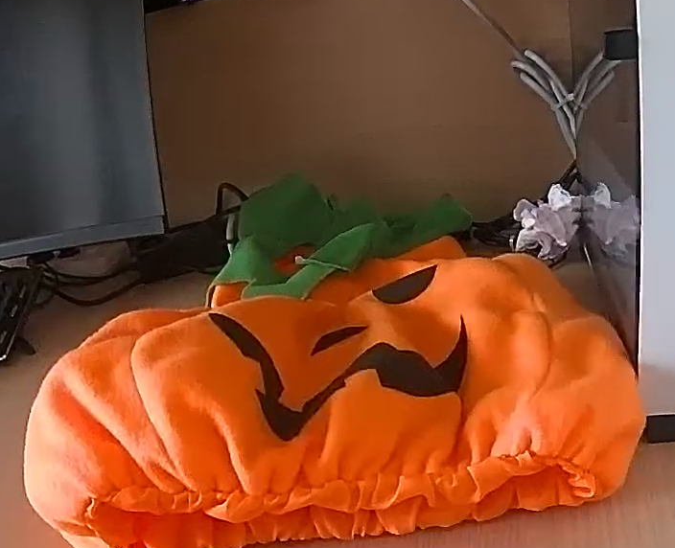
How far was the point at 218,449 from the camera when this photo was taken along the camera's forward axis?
0.29m

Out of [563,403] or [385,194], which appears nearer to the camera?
[563,403]

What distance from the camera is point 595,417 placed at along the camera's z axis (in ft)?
0.96

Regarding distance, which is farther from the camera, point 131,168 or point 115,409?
point 131,168

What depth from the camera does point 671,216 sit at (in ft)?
1.01

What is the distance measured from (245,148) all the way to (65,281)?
0.24 metres

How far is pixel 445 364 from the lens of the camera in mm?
382

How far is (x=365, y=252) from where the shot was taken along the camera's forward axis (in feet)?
1.96

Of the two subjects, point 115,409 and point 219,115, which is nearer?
point 115,409

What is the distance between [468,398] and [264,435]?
10.7 cm

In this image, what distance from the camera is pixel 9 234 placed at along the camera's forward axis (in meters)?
0.64

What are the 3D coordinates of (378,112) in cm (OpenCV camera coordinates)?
(3.9, -16.9, 74.2)

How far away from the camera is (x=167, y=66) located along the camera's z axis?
0.78 meters

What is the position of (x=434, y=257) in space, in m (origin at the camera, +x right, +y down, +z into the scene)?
(0.082, -0.014, 0.609)

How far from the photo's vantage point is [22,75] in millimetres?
583

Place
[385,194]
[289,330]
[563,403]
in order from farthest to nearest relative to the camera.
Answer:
[385,194]
[289,330]
[563,403]

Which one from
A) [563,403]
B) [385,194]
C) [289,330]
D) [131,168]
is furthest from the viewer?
[385,194]

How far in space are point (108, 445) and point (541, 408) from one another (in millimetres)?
190

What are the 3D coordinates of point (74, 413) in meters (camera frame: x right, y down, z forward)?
(-0.124, 0.060, 0.316)

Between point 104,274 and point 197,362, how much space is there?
0.46m

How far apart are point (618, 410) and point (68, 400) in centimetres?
25.7

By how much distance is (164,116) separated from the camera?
2.610ft

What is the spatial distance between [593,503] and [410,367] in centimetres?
11.2
